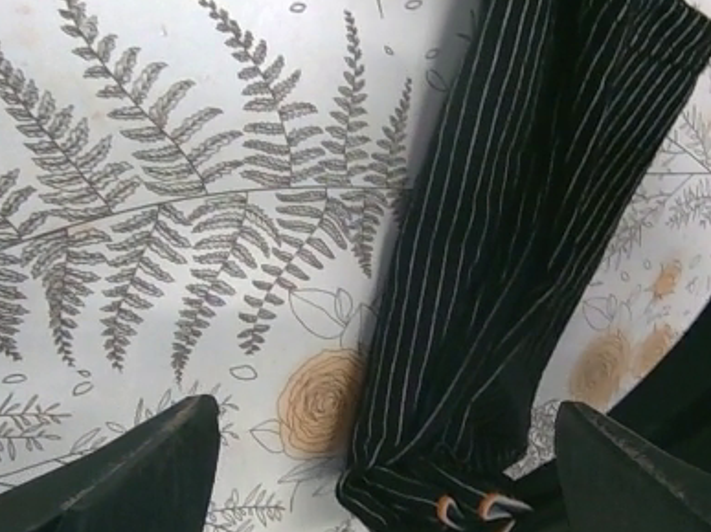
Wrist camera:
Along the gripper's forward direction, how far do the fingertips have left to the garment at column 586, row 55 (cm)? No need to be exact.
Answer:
12 centimeters.
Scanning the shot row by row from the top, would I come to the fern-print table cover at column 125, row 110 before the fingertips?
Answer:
Yes.
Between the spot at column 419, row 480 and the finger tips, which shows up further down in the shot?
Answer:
The spot at column 419, row 480 is further down in the shot.
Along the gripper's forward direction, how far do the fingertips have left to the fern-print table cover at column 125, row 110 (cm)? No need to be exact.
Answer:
7 centimeters.
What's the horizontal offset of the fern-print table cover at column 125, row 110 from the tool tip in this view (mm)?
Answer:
62 millimeters left, more or less.
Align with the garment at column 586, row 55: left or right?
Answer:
Pretty sure it's right.
